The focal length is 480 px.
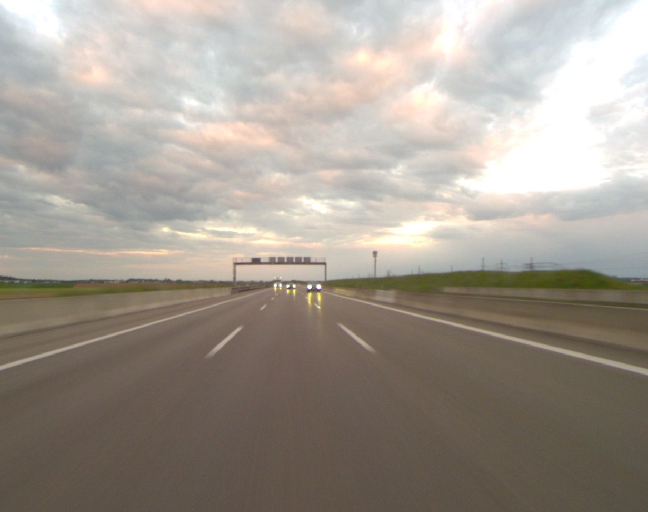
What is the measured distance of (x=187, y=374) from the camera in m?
8.60

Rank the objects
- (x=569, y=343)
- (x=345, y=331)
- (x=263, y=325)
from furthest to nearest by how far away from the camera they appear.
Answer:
(x=263, y=325), (x=345, y=331), (x=569, y=343)

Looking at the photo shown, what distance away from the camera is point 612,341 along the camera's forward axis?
10.2 metres

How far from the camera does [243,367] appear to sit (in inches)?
362

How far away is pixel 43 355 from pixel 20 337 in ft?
16.8

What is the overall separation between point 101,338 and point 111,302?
994cm

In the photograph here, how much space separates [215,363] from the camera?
974 cm

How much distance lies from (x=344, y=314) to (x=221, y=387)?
1532 cm

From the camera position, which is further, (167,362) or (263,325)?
(263,325)

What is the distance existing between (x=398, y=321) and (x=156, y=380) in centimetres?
1164

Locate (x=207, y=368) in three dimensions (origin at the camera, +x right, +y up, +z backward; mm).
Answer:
(-2317, -2202, -9073)

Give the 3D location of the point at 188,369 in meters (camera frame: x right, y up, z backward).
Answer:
(-2.70, -2.23, -9.07)

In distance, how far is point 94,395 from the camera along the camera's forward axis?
696cm

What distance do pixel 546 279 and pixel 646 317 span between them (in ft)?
172

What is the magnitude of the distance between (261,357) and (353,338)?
11.5ft

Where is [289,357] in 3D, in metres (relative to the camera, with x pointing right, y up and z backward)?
(-0.81, -2.22, -10.24)

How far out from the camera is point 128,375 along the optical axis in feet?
27.7

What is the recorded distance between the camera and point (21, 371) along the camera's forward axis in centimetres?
898

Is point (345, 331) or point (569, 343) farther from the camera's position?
point (345, 331)

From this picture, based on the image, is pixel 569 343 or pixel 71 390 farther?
pixel 569 343

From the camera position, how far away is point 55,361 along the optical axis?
399 inches

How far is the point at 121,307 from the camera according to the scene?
24941 millimetres

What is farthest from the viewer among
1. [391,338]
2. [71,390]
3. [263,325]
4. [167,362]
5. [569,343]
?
[263,325]
